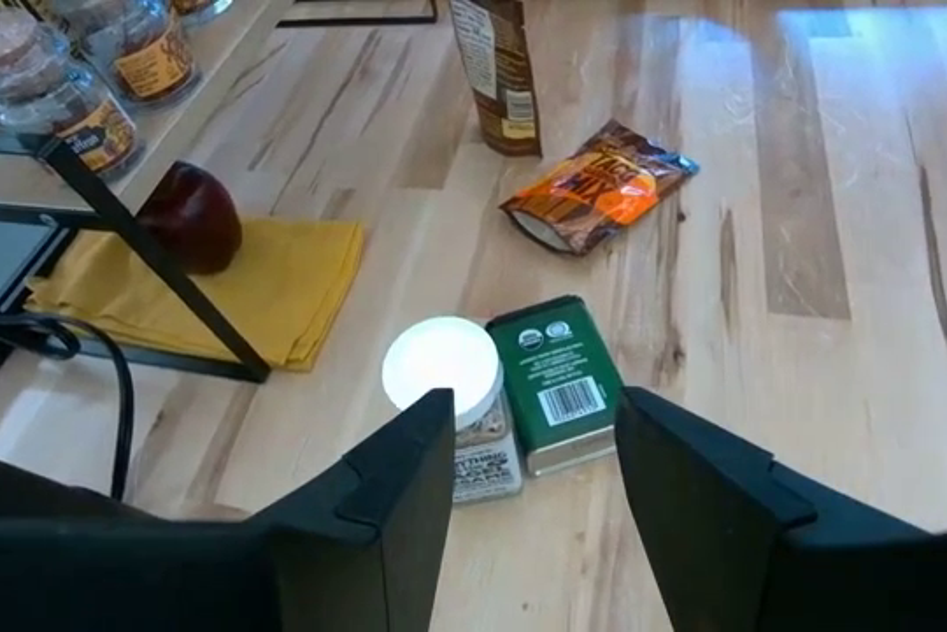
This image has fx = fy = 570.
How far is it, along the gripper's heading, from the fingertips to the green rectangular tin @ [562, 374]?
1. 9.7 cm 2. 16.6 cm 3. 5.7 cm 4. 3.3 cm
2. 16.6 cm
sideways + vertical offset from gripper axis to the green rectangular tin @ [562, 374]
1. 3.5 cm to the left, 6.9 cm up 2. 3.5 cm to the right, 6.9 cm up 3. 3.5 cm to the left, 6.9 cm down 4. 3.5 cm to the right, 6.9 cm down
4. 3.5 cm to the right, 6.9 cm down
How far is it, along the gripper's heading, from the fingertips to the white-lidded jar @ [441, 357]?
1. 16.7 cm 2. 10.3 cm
2. 10.3 cm
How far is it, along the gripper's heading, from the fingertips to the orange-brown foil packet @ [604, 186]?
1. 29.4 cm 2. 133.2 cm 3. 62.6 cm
1. 29.4 cm
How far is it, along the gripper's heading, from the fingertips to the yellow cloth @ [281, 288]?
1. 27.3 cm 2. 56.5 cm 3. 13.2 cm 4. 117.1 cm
1. 27.3 cm
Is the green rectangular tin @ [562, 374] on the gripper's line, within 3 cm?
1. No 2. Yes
1. No
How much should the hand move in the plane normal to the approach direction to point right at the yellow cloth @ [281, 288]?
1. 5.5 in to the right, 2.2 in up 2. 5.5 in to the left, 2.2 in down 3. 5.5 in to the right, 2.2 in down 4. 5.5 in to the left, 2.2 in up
2. 5.5 in to the left, 2.2 in down
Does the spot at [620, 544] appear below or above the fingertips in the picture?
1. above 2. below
2. below
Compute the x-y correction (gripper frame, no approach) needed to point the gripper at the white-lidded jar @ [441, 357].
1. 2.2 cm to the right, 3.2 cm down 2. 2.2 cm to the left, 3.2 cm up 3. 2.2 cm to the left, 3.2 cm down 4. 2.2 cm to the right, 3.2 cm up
3. 2.2 cm to the left, 3.2 cm down
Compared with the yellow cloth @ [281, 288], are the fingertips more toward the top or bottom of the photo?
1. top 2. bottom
2. bottom
